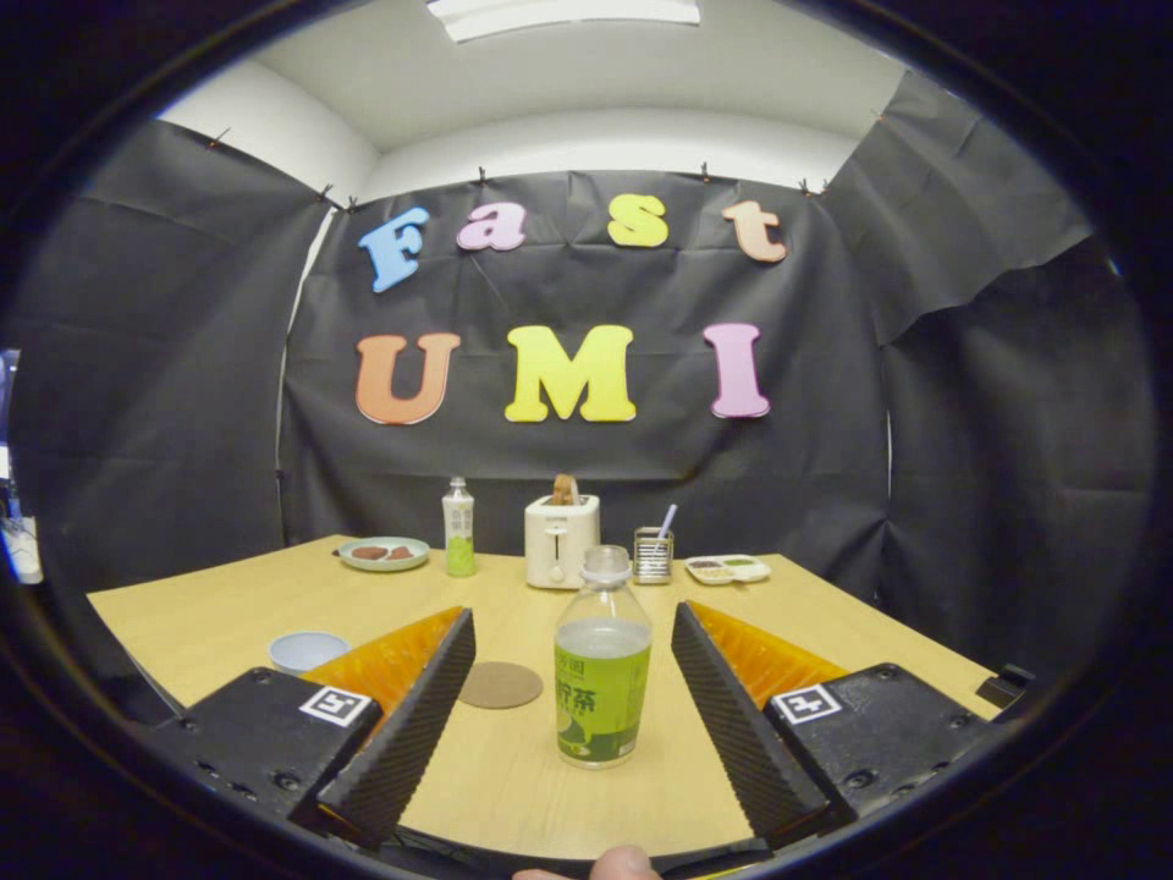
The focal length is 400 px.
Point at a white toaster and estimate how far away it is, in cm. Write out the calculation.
Pixel: (561, 540)
Edges: (524, 542), (599, 542)
Apparent size = 599 - 524 = 75 px
Real size: about 12.4 cm
Depth = focal length * real size / apparent size = 400 * 12.4 / 75 = 66.1 cm
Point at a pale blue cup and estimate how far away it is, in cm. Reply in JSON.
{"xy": [307, 649], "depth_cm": 25.4}
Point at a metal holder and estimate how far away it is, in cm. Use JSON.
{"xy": [654, 554], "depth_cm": 66.4}
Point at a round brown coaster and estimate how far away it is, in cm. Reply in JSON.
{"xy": [502, 686], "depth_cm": 31.2}
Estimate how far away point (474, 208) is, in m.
1.030
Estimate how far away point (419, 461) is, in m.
0.949
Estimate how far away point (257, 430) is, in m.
0.890
